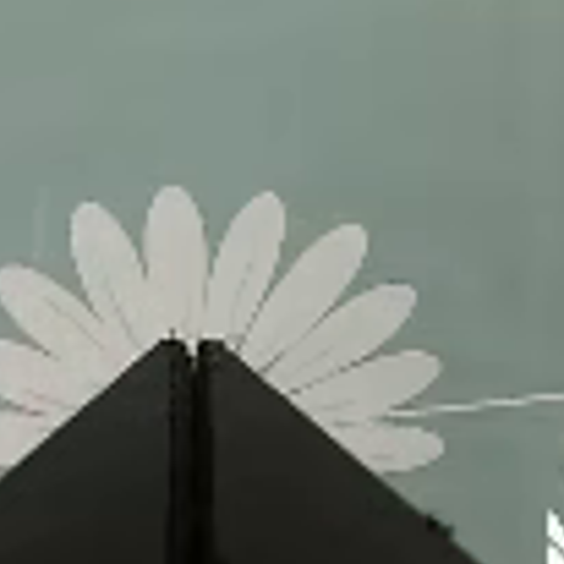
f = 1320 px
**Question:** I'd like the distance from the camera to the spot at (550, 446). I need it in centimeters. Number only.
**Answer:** 32.8

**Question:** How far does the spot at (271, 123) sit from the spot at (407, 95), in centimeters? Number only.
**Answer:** 3.1

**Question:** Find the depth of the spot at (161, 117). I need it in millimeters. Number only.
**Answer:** 286

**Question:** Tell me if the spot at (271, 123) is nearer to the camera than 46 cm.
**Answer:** yes

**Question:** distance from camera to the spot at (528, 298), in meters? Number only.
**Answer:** 0.314

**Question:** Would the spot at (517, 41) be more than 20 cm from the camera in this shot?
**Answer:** yes

